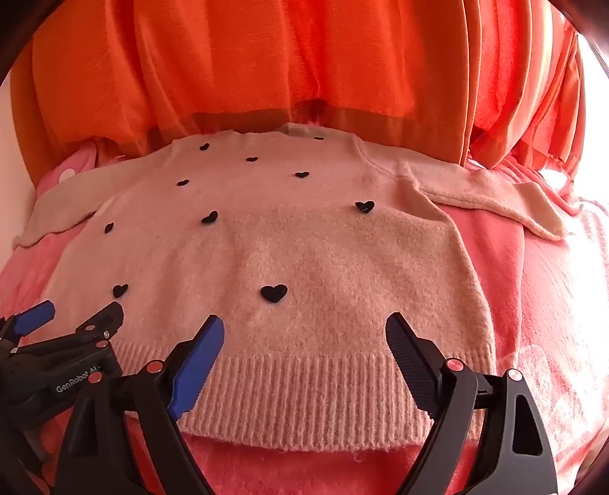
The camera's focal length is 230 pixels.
<question>What is the depth value of the spot at (314, 428) (mm)?</question>
<answer>117 millimeters from the camera.</answer>
<question>Estimate depth: the spot at (160, 248). I need it in mm.</question>
<answer>Close to 217 millimeters.</answer>
<question>please estimate depth for the spot at (232, 318)
I need it in mm.</question>
<answer>It's 170 millimeters away.</answer>
<question>Work out whether the spot at (289, 134) or the spot at (343, 241) is the more distant one.</question>
<answer>The spot at (289, 134).</answer>
<question>What's the depth of the spot at (463, 297) in this frame (mm)?</question>
<answer>The depth is 174 millimeters.</answer>
<question>For this image, determine the depth of the spot at (333, 293). I need it in mm.</question>
<answer>It's roughly 185 millimeters from the lens.</answer>
